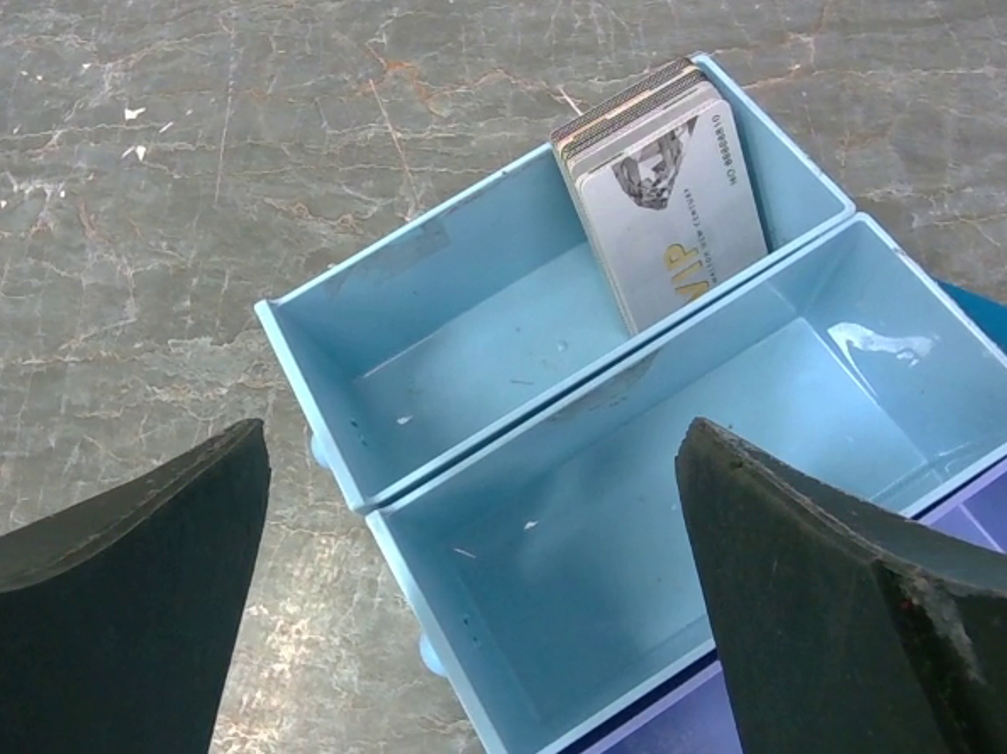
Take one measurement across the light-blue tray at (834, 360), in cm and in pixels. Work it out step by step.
Real size ≈ 16.5 cm
Opposite edges: (436, 649), (967, 319)
Size in the image = √((967 - 436)² + (649 - 319)²) = 625 px
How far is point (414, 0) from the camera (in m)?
0.359
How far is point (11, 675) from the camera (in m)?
0.067
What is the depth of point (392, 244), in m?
0.232
